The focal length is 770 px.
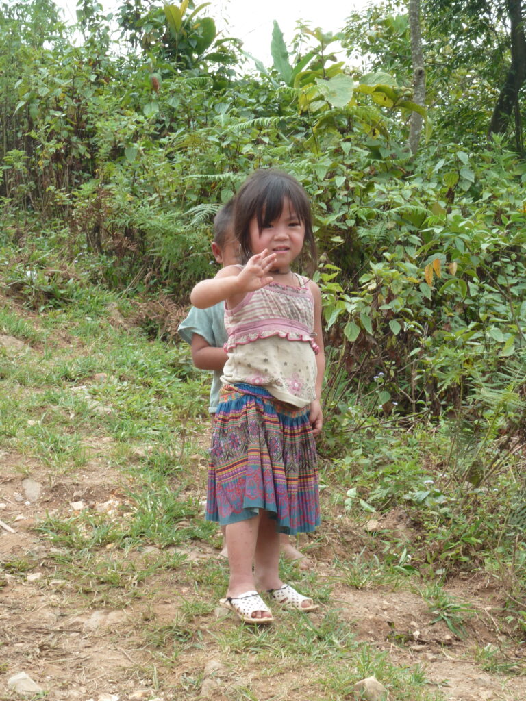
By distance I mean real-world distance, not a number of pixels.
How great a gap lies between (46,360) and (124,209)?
1.79 metres

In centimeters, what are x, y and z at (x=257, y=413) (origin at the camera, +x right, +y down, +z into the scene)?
(-2, 20, 244)

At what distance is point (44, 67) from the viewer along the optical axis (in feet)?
24.0

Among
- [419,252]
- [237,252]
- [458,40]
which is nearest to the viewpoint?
[237,252]

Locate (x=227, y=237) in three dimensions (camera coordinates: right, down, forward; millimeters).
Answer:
(-131, -420, 2850)

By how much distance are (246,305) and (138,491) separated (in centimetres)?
124

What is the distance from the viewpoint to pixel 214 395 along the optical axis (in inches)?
117

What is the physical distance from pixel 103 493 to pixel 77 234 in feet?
12.2

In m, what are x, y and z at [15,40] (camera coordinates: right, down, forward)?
(-2.46, -3.08, 7.64)

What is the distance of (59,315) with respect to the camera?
5445mm

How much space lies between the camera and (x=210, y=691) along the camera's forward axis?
2021 mm

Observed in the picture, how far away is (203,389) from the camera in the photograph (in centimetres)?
452

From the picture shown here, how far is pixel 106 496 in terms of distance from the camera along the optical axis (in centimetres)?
327

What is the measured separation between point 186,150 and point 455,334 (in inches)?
141

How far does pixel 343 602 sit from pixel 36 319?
3.49 metres

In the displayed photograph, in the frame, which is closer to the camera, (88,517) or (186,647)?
(186,647)

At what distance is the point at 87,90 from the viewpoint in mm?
7250

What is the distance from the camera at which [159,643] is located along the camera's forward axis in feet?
7.45

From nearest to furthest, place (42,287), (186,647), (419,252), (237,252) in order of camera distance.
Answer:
(186,647), (237,252), (419,252), (42,287)

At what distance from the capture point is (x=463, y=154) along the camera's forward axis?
18.5 feet

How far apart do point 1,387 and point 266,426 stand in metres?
2.33

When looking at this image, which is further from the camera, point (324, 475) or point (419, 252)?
point (419, 252)

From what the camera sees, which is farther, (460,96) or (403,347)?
(460,96)
